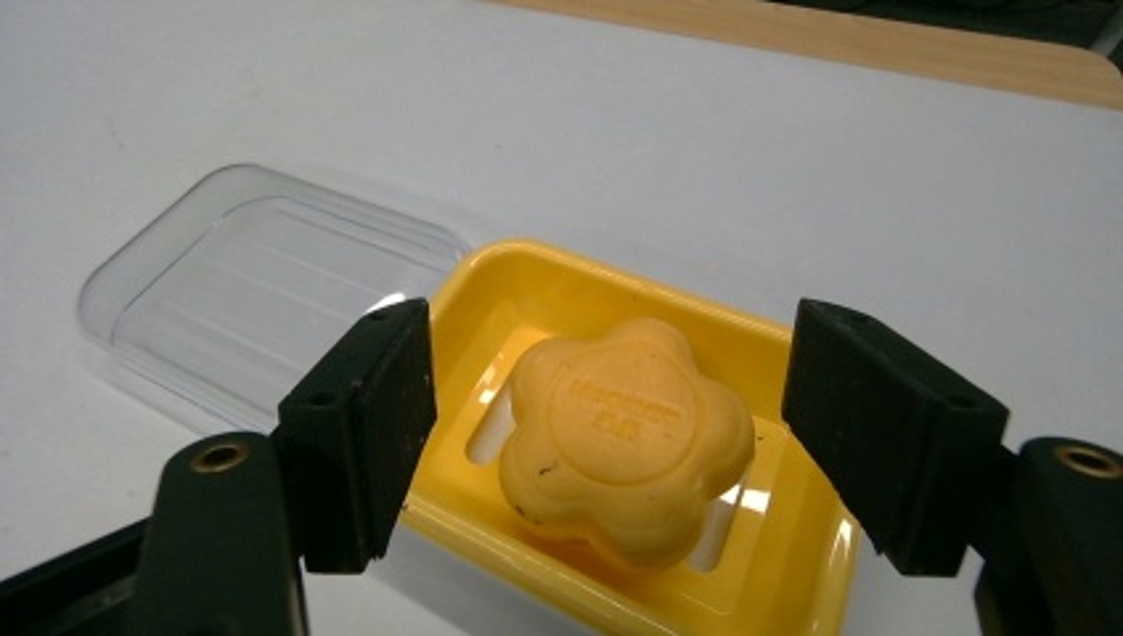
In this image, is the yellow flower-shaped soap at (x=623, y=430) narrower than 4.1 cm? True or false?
false

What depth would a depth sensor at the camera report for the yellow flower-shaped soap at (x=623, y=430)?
That's 14 cm.

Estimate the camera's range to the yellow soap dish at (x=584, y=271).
Around 18 cm.

